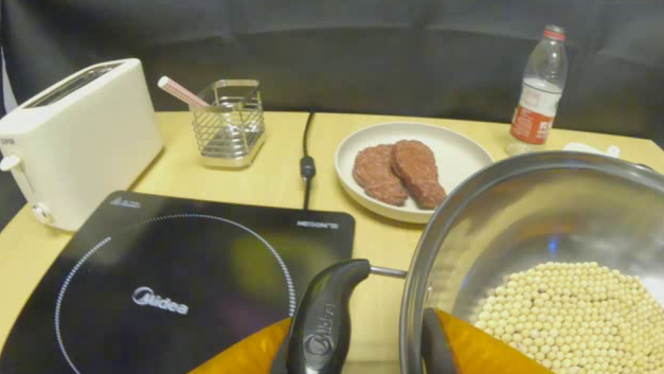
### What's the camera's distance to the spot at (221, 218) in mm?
Around 314 millimetres.

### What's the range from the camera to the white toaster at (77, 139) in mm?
322 millimetres, roughly.

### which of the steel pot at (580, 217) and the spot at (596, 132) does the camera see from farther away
The spot at (596, 132) is further.

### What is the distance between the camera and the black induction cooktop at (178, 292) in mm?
Maybe 240 millimetres.

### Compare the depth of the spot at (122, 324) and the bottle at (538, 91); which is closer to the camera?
Going with the spot at (122, 324).

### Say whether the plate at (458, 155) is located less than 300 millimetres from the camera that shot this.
No.

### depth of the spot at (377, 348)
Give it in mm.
Somewhere near 259 millimetres.

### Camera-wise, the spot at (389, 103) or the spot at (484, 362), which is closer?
The spot at (484, 362).

